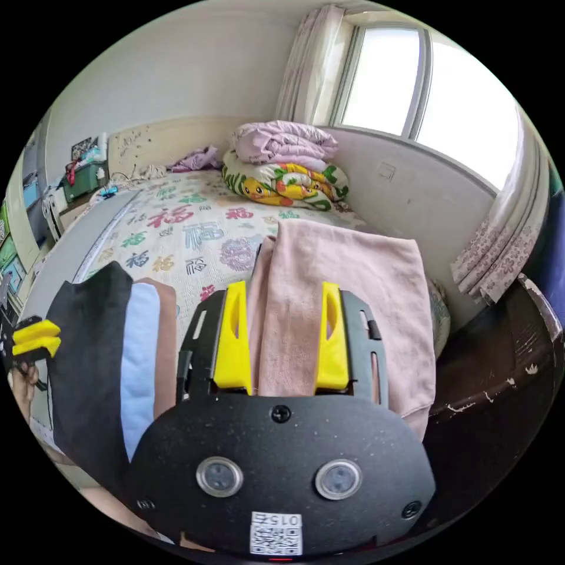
[request] Estimate how far from the lens pixel (268, 188) is. [centimeters] No need to be exact.
[reply] Roughly 70 cm
[request] Tell me the distance between the camera and pixel (179, 155). [centimeters] No need to be exact.
[reply] Roughly 117 cm
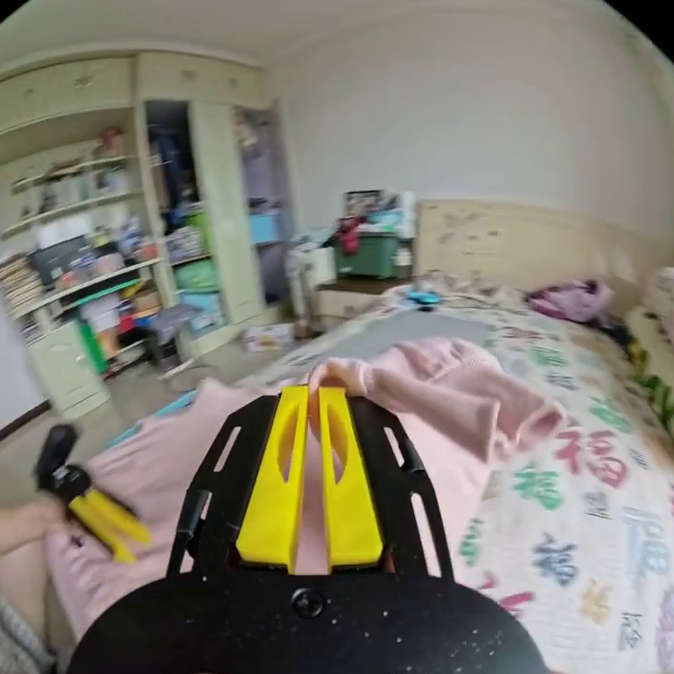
[request] Estimate how far from the lens pixel (105, 351) is. [centimeters] No need to be exact.
[reply] Roughly 168 cm
[request] Tell me the distance between the camera and pixel (251, 301). [centimeters] No need to be exact.
[reply] Roughly 248 cm
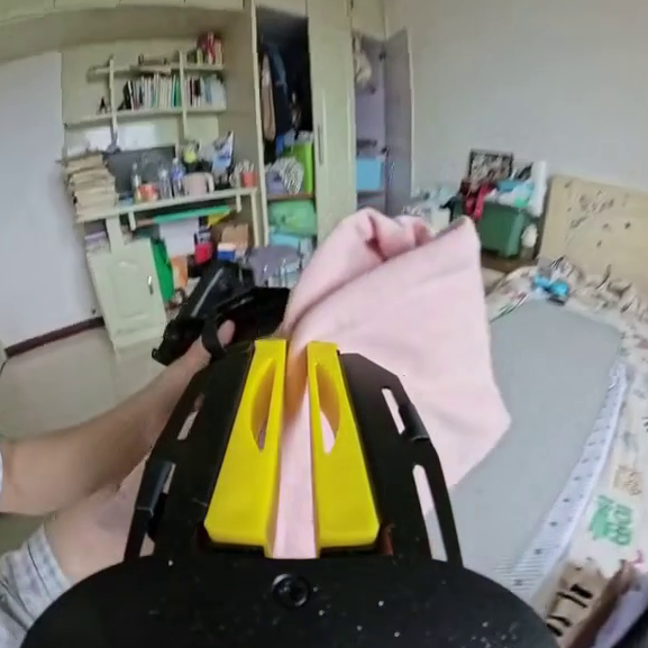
[request] Estimate how far from the lens pixel (394, 164) is. [centimeters] No need to be exact.
[reply] Roughly 247 cm
[request] Tell me the distance between the camera and pixel (356, 169). [centimeters] No need to be exact.
[reply] Roughly 242 cm
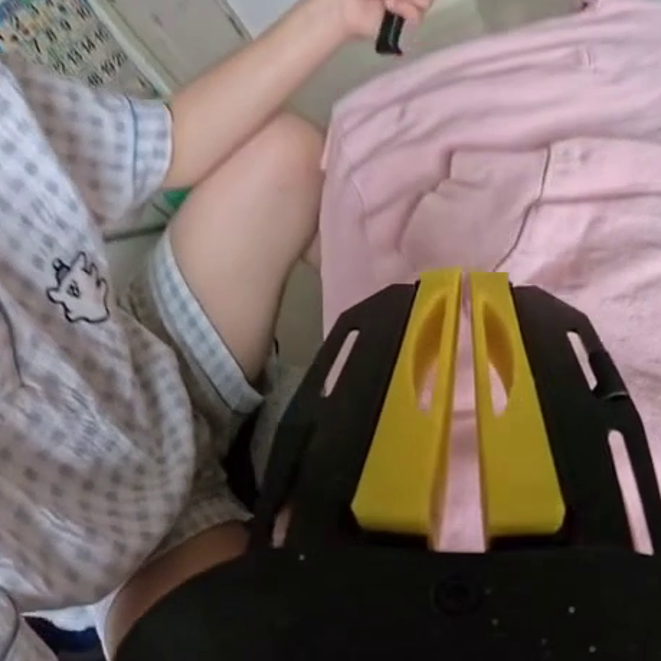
[request] Estimate how far from the lens pixel (572, 281) is. [centimeters] No need to be exact.
[reply] Roughly 21 cm
[request] Tell me the distance between the camera and pixel (497, 111). [centimeters] No need to be exact.
[reply] Roughly 29 cm
